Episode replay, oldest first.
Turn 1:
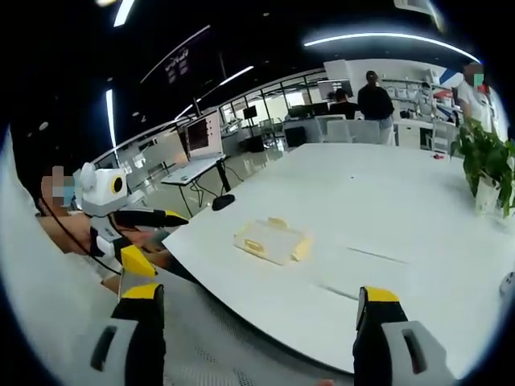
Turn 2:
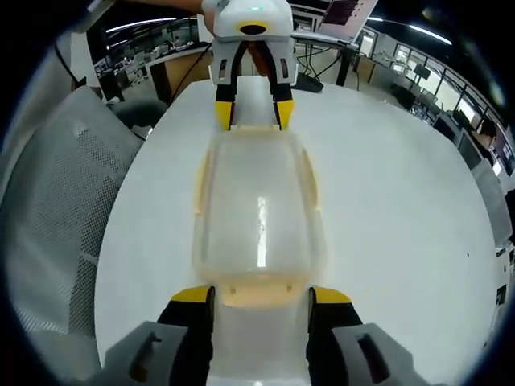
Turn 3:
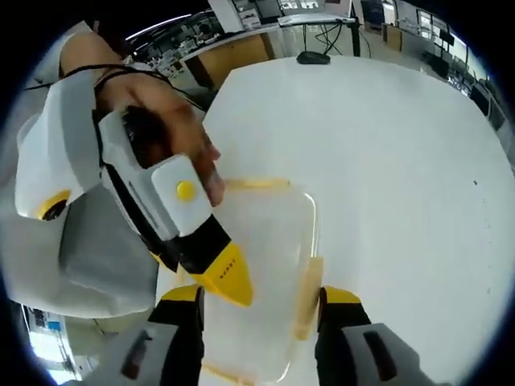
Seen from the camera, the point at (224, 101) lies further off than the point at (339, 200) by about 6.6 inches.
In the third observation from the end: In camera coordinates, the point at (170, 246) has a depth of 20.3 inches.
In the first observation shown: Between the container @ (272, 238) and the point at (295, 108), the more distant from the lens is the point at (295, 108).
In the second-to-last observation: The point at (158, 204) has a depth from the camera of 6.3 inches.
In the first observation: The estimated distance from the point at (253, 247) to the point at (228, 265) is 3.0 inches.
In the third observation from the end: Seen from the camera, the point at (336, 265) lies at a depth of 11.8 inches.
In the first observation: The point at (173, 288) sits 11.5 inches from the camera.
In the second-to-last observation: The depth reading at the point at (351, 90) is 13.9 inches.
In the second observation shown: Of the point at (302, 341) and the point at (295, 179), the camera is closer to the point at (302, 341).
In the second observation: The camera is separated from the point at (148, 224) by 5.9 inches.
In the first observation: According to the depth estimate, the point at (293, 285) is 11.5 inches from the camera.
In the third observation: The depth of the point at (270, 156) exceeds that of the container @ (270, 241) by 1.9 inches.
